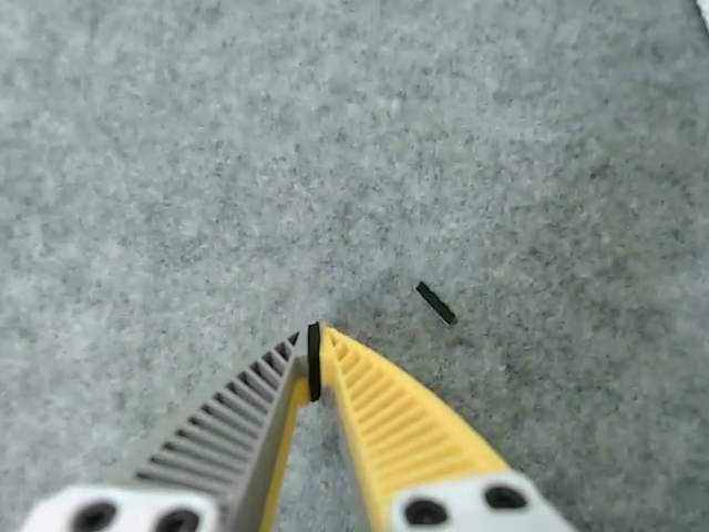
How far is the small black scrap at pixel (435, 303) from me, looking through this camera? Answer: approximately 5.2 inches
Let me check the distance from the small black scrap at pixel (435, 303) to point (255, 491). Answer: approximately 2.7 inches
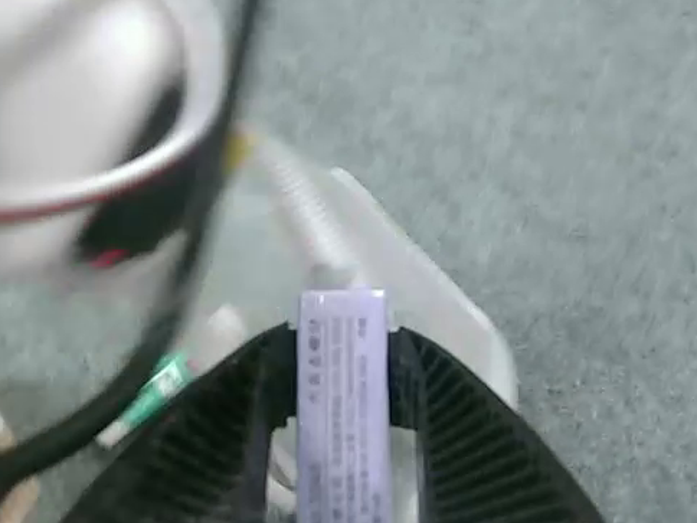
How far is the pouch at pixel (406, 275) from me, looking through this camera? Answer: approximately 12.6 inches
Let me check the distance from point (373, 441) to point (242, 234). Answer: approximately 8.0 inches
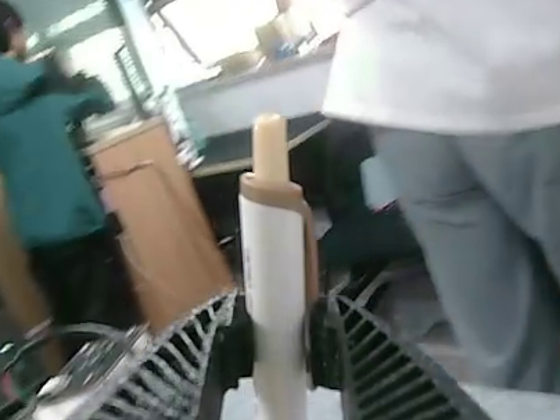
How far is the pen at pixel (273, 290) from me, looking through this camera? Answer: approximately 4.9 inches
Let me check the distance from the pen at pixel (273, 290) to point (25, 139). Answer: approximately 78.4 inches
